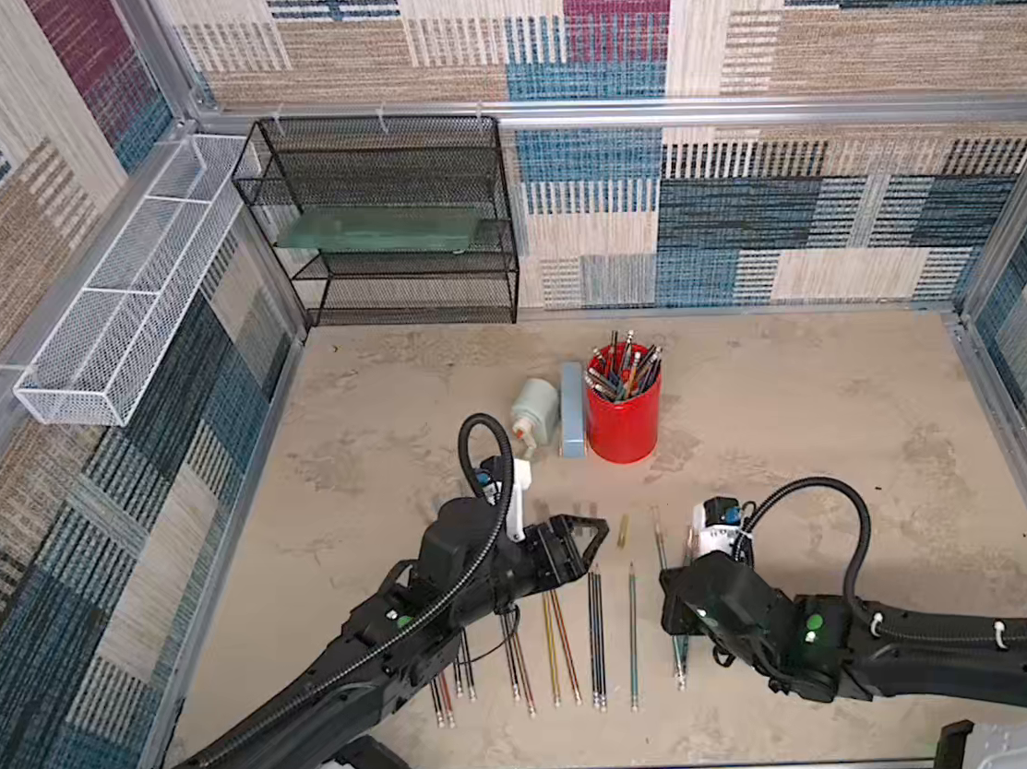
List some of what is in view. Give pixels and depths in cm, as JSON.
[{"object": "dark blue pencil clear cap", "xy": [593, 597], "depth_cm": 90.6}]
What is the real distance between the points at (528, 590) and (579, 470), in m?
0.323
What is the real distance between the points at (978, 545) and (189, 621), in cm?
107.1
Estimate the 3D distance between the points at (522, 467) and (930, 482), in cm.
62.1
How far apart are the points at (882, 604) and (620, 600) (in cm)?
39.0
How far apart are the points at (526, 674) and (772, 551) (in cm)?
36.1
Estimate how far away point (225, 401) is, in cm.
104.2
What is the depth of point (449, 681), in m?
0.845
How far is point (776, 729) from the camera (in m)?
0.811
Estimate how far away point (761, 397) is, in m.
1.121
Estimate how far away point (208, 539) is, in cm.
98.7
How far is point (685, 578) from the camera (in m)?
0.657
